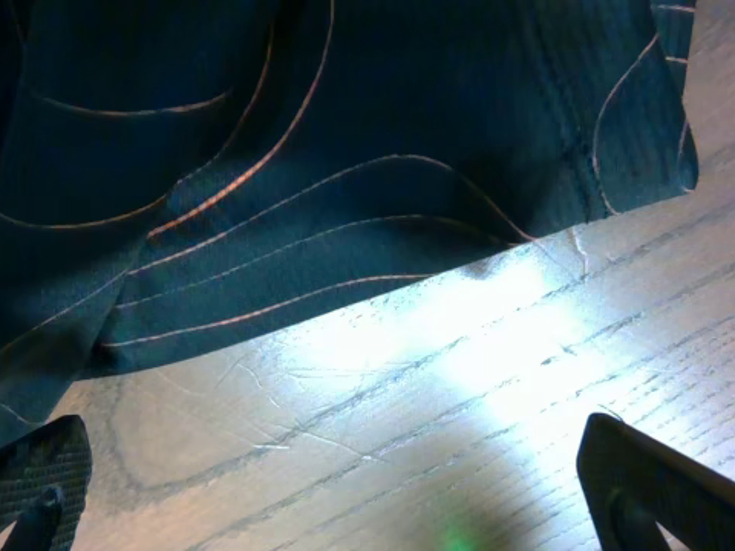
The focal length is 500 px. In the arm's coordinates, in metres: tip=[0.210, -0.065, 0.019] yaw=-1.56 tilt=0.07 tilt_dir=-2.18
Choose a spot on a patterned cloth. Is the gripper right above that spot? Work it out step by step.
Patterned cloth: pixel (187, 109)
Spot straight below the gripper: (323, 350)
Gap right in the picture ~ -0.022 m
Gap up in the picture ~ 0.061 m
Picture right, in the arm's axes = (cos(yaw), sin(yaw)) = (cos(-1.56), sin(-1.56)) = (0.011, -1.000)
Picture up, in the arm's axes = (-sin(yaw), cos(yaw)) = (1.000, 0.011)
Move = gap right * picture right + gap up * picture up = -0.022 * (0.011, -1.000) + 0.061 * (1.000, 0.011) = (0.061, 0.023) m
New position = tip + move = (0.210, -0.065) + (0.061, 0.023) = (0.271, -0.042) m
Length of the move = sqrt(0.061**2 + 0.023**2) = 0.065 m
Lined up (within 0.02 m)? 0.065 >= 0.02, so no
